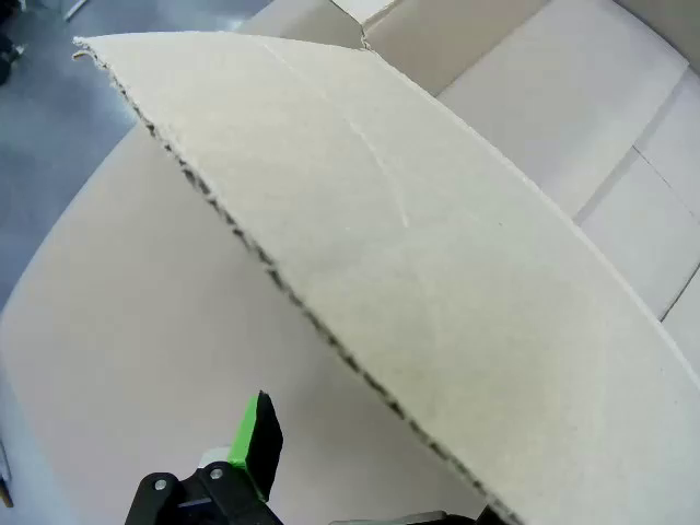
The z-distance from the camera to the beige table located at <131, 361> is 28.5 cm.
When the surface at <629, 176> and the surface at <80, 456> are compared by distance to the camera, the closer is the surface at <629, 176>.
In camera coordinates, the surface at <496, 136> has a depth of 24.3 cm.
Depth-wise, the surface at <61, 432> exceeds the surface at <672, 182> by 8.6 cm.
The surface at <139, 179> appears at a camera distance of 30.5 cm.
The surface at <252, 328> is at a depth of 26.5 cm.
